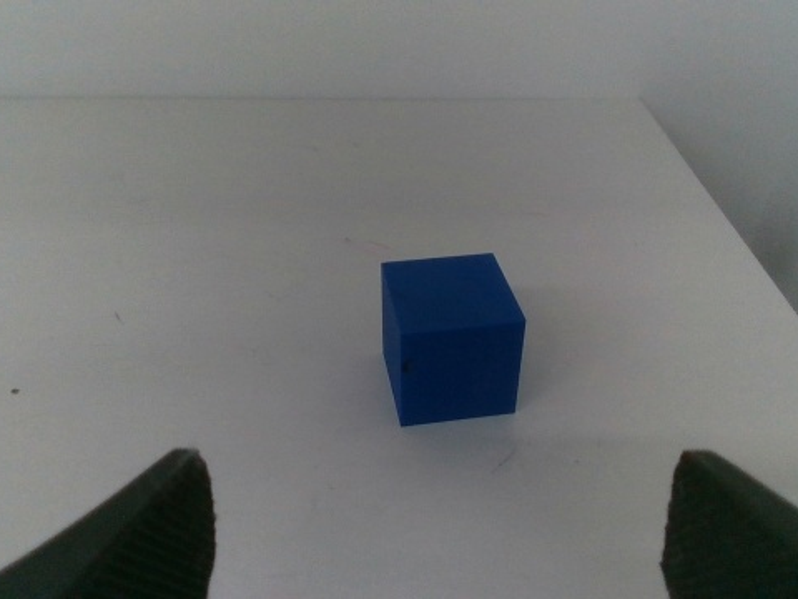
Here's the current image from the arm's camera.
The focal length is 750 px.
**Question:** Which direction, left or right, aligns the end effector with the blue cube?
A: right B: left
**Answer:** A

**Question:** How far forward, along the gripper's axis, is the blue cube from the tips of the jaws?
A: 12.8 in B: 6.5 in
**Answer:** B

